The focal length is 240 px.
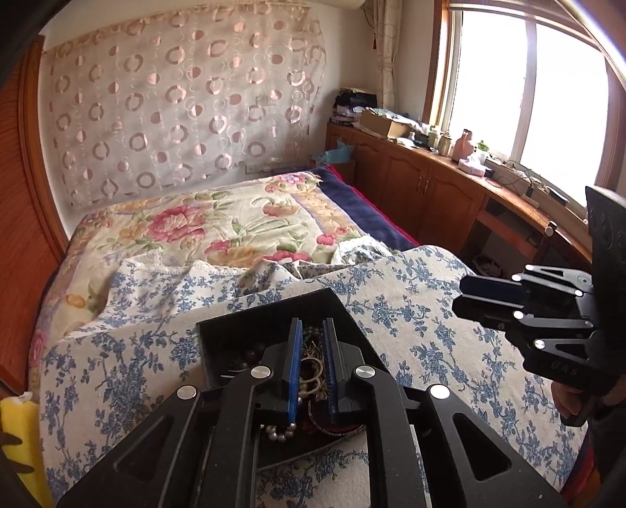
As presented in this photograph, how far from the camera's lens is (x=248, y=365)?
0.206 m

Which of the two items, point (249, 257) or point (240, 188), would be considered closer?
point (249, 257)

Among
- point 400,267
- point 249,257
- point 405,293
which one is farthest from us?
point 249,257

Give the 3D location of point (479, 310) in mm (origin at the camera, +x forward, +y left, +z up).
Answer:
(129, -110, -30)

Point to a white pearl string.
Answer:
(279, 435)

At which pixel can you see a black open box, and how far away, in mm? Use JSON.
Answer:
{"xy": [270, 321], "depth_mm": 214}

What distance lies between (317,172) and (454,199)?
2.678 ft

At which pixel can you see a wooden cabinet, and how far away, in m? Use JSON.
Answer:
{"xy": [430, 188], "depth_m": 1.270}

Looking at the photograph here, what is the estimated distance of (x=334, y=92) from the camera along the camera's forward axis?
173.7 cm

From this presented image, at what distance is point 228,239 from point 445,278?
28.60 inches

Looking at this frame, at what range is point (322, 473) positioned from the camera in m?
0.143

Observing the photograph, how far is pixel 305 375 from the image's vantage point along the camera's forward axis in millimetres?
196

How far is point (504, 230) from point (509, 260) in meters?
0.462

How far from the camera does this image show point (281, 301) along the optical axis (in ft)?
0.688

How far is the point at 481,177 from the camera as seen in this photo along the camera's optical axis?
1.077 meters

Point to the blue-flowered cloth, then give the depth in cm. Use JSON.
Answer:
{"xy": [411, 313], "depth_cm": 28.3}

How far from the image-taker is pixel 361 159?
1.722 m

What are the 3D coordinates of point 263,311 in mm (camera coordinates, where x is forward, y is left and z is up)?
(205, 43, -40)

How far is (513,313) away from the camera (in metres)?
0.109

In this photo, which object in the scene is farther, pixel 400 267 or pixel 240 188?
pixel 240 188

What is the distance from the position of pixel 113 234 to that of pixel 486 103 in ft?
7.770
